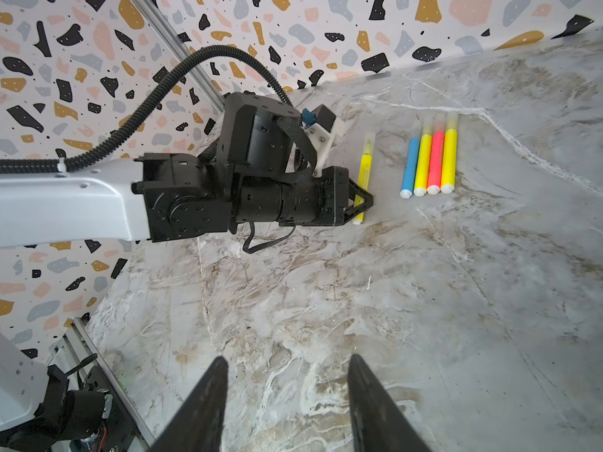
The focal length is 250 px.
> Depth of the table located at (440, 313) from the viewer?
29 cm
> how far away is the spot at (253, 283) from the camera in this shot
42 cm
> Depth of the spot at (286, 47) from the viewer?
61 cm
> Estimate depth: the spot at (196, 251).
53 cm
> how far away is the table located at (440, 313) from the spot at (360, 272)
10 cm
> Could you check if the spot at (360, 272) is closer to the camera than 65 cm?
yes
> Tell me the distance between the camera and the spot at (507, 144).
35 cm
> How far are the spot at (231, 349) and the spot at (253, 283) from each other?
10 cm
